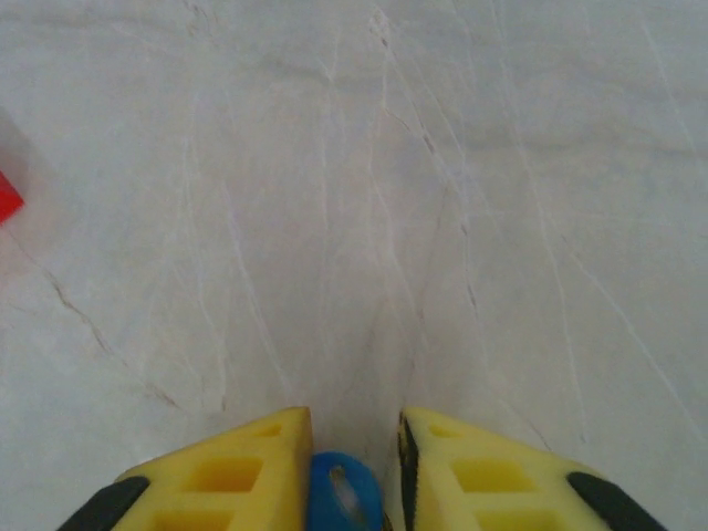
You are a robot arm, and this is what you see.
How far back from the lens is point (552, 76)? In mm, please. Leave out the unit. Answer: 108
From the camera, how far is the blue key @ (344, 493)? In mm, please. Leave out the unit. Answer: 84
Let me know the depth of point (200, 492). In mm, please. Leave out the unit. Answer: 60
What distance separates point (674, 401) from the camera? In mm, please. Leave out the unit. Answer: 90
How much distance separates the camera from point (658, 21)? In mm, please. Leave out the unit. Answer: 108
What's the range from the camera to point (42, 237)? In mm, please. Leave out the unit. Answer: 110
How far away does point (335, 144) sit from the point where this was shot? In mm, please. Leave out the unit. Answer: 109
